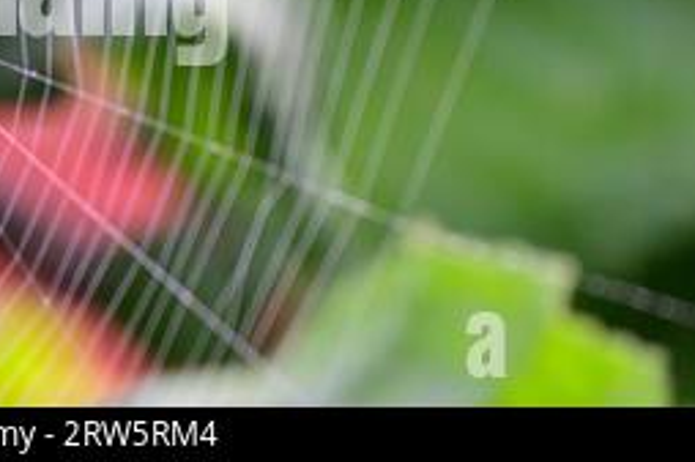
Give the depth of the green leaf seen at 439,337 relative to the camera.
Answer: Approximately 35.4 centimeters.
